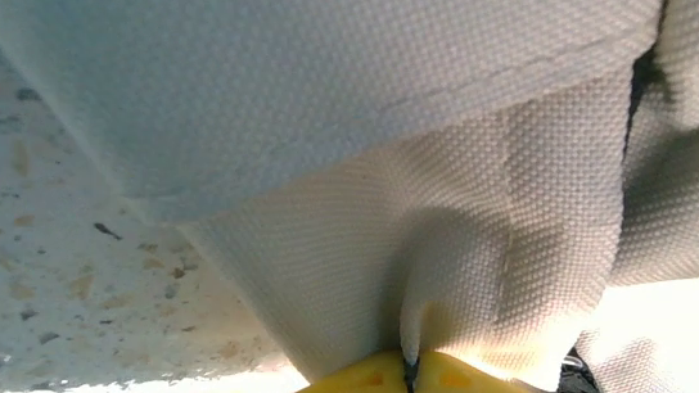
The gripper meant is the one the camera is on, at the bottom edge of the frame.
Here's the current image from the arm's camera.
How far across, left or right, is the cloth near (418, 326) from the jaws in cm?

right: 0.1 centimeters

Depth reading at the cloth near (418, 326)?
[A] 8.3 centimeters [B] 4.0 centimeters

[A]

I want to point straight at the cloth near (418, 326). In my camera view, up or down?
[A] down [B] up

[B]

